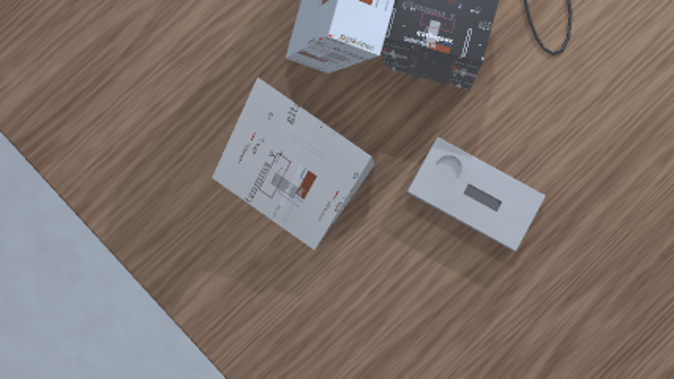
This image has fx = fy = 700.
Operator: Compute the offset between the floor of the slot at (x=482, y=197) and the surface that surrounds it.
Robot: 1.6 cm.
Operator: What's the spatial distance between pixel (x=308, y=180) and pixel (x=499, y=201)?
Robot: 17.2 cm.
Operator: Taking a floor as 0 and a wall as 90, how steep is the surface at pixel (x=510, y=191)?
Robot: 0°.
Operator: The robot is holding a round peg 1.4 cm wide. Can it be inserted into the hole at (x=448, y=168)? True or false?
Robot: True.
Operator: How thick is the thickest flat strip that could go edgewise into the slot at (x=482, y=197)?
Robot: 1.0 cm.
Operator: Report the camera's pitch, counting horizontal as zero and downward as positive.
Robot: 84°.
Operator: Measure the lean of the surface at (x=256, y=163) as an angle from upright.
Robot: 55°.
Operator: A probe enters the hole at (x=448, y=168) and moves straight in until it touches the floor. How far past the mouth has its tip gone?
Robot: 0.4 cm.
